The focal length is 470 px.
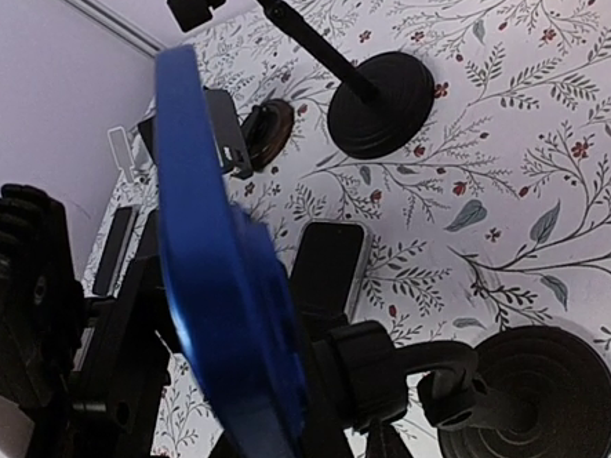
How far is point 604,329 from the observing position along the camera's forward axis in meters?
0.238

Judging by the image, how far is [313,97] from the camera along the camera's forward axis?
505mm

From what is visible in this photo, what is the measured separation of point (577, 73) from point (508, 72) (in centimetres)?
6.1

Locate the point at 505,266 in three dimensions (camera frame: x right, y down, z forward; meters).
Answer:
(0.135, 0.027, 0.298)

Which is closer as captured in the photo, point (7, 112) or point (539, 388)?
point (539, 388)

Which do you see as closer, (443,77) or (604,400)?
(604,400)

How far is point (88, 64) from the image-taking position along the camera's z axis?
2.639ft

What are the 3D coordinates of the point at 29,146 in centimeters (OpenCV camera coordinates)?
(-49.6, -14.2, 73.6)

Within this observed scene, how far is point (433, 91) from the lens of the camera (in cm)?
39.0

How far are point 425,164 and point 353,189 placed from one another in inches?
2.86

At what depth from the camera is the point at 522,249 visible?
0.294m

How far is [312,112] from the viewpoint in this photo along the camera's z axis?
0.495 m

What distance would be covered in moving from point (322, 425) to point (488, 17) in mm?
405

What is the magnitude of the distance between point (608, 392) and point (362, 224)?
228 millimetres

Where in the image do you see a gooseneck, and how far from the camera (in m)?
(378, 106), 0.407 m

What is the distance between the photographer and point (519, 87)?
0.334 meters

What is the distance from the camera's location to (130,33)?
2.764ft

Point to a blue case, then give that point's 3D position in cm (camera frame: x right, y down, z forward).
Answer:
[228, 305], at (-0.8, 0.8, 4.5)

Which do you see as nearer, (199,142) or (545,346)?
(199,142)
